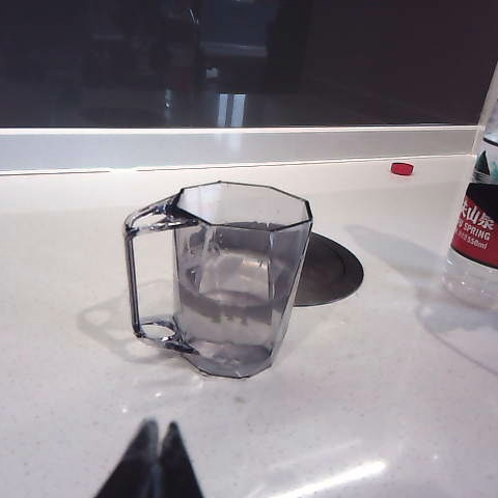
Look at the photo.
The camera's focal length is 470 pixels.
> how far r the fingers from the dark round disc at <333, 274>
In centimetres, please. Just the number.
35.2
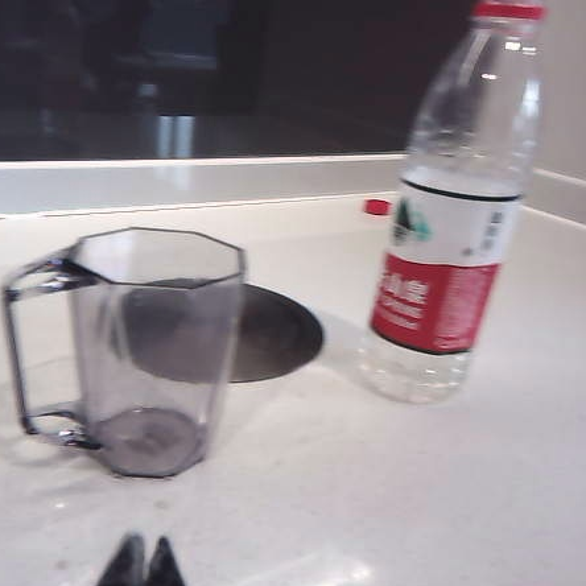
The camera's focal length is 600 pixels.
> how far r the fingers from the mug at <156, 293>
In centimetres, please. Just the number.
15.3
